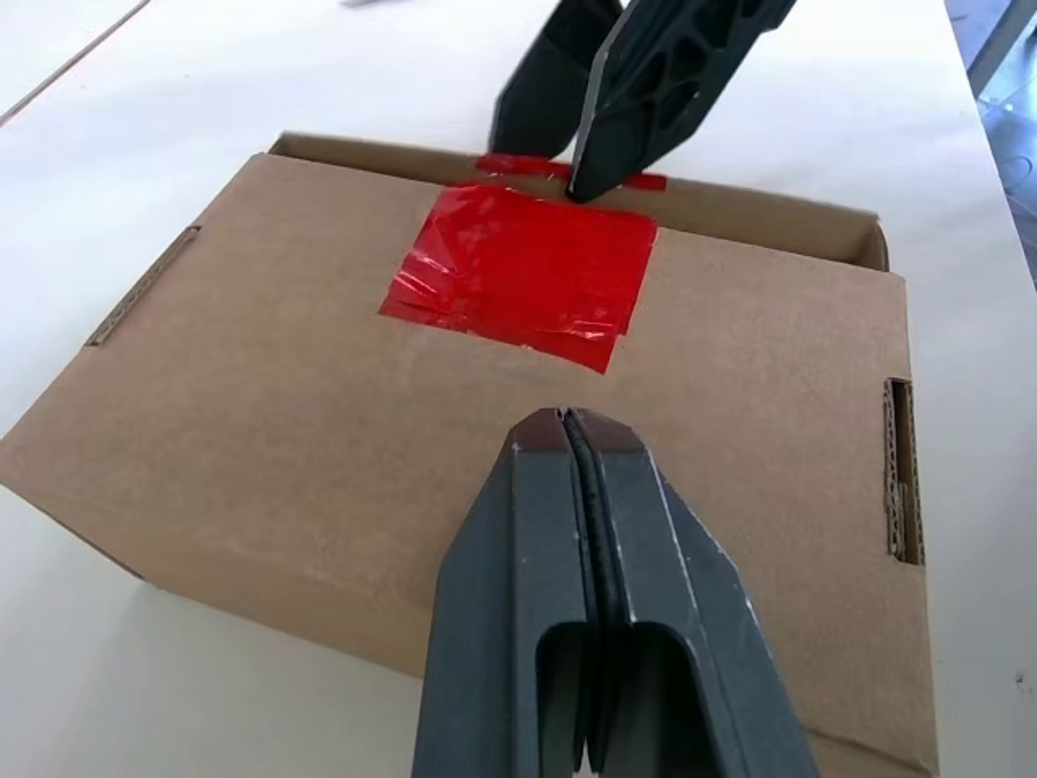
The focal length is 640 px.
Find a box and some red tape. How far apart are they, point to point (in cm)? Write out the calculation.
Box: at (271, 446), depth ≈ 10.3 cm
Red tape: at (506, 266), depth ≈ 12.5 cm
Offset in the image plane ≈ 5.0 cm
Depth offset = 12.5 - 10.3 = 2.2 cm
Distance = √(offset in the image plane² + depth offset²) = √(5.0² + 2.2²) = 5.5 cm
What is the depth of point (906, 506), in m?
0.096
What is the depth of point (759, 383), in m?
0.110
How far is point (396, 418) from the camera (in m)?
0.106
